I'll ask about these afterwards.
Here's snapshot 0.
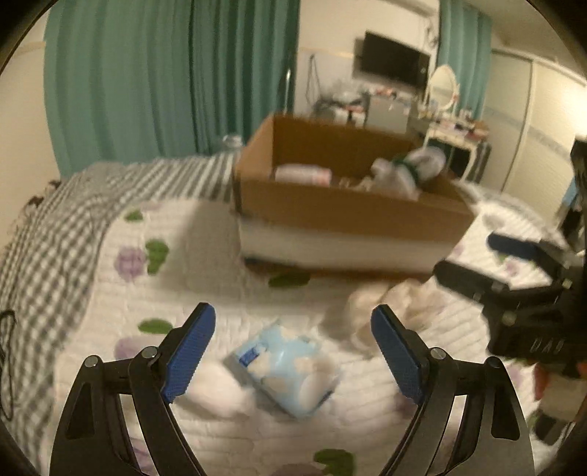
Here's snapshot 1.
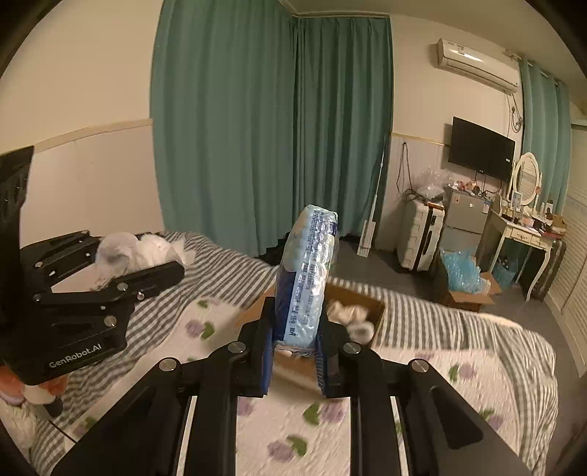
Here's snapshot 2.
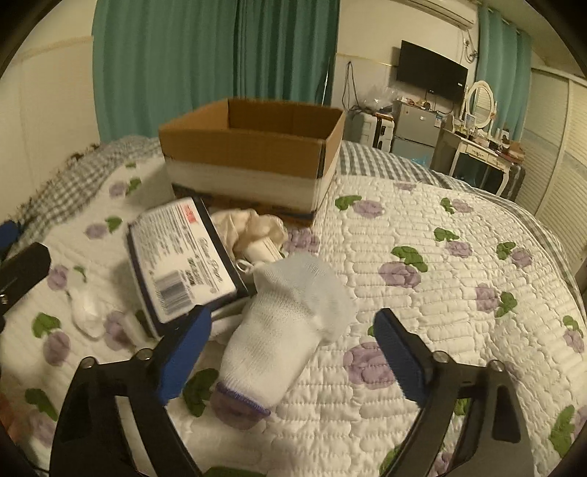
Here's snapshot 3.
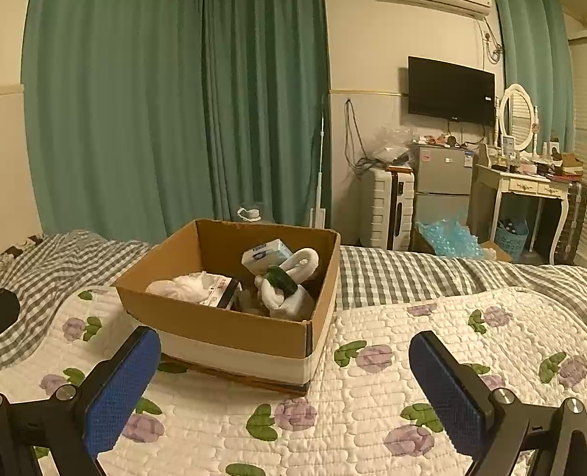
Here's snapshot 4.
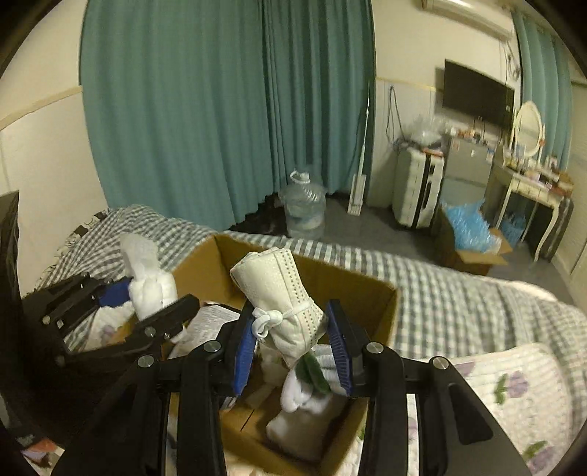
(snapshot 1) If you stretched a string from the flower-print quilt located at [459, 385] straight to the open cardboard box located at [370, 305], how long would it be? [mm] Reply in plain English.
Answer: Measured point to point, the flower-print quilt located at [459, 385] and the open cardboard box located at [370, 305] are 277 mm apart.
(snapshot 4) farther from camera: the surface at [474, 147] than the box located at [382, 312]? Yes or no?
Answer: yes
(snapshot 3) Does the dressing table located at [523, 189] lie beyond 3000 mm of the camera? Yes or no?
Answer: no
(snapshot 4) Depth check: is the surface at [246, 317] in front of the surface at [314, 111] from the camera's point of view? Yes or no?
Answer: yes
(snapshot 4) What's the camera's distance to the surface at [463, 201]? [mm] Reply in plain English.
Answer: The distance from the camera to the surface at [463, 201] is 1290 mm.
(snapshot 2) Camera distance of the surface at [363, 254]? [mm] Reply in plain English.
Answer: From the lens, the surface at [363, 254] is about 248 mm away.
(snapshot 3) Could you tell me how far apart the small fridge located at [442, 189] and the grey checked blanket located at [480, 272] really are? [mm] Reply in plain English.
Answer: Going straight from the small fridge located at [442, 189] to the grey checked blanket located at [480, 272] covers 1406 mm.
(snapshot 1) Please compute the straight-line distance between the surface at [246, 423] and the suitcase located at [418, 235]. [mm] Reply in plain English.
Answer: distance from the surface at [246, 423] to the suitcase located at [418, 235] is roughly 1745 mm
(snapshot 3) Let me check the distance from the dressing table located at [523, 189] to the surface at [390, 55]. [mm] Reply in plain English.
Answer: As the crow flies, the dressing table located at [523, 189] to the surface at [390, 55] is 1317 mm.
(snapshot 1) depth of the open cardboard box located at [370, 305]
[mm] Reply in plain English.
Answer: The open cardboard box located at [370, 305] sits 417 mm from the camera.
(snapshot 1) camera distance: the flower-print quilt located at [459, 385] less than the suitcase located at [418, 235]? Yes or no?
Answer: yes
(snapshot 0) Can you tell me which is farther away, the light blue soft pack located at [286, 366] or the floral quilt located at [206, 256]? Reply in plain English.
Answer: Seen from the camera, of the light blue soft pack located at [286, 366] and the floral quilt located at [206, 256] the further one is the floral quilt.
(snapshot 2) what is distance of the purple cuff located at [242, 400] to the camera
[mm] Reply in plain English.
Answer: From where the picture was taken, the purple cuff located at [242, 400] is about 97 mm away.
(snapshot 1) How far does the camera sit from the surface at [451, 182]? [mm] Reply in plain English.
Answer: The camera sees the surface at [451, 182] at a depth of 1517 mm.
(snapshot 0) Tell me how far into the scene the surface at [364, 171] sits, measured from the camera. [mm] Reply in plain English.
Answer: The surface at [364, 171] sits 318 mm from the camera.
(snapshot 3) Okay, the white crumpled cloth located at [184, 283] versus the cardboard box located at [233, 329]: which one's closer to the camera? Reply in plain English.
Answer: Measured from the camera, the closer of the white crumpled cloth located at [184, 283] and the cardboard box located at [233, 329] is the cardboard box.
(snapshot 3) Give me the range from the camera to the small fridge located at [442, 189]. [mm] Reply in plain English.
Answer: The camera is separated from the small fridge located at [442, 189] by 1697 mm.
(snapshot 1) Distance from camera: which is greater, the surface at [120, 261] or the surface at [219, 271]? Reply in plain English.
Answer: Given the surface at [120, 261] and the surface at [219, 271], the farther one from the lens is the surface at [219, 271].
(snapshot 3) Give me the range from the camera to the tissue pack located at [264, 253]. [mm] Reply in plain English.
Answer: From where the picture was taken, the tissue pack located at [264, 253] is about 336 mm away.
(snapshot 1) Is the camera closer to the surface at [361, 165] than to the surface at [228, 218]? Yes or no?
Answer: no
